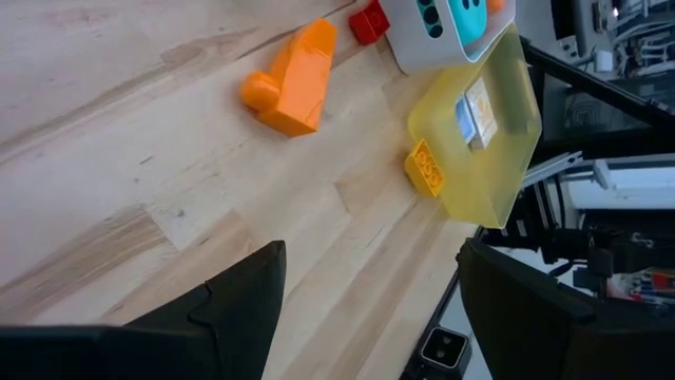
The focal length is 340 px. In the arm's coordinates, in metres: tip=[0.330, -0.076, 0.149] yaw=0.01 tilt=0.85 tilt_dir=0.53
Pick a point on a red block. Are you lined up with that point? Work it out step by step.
Red block: pixel (369, 22)
Where the gripper would land if lowered straight down: (183, 228)
Error right in the picture ≈ 0.165 m
Error up in the picture ≈ 0.193 m
Picture right, in the arm's axes = (cos(yaw), sin(yaw)) = (cos(0.01), sin(0.01)) = (1.000, 0.010)
Picture up, in the arm's axes = (-sin(yaw), cos(yaw)) = (-0.010, 1.000)
Move = error right · picture right + error up · picture up = 0.165 · (1.000, 0.010) + 0.193 · (-0.010, 1.000) = (0.163, 0.195) m
Goal = tip + move = (0.330, -0.076) + (0.163, 0.195) = (0.493, 0.119) m
Distance to move = √(0.163² + 0.195²) = 0.254 m
Lined up (within 0.02 m)? 0.254 ≥ 0.02, so no
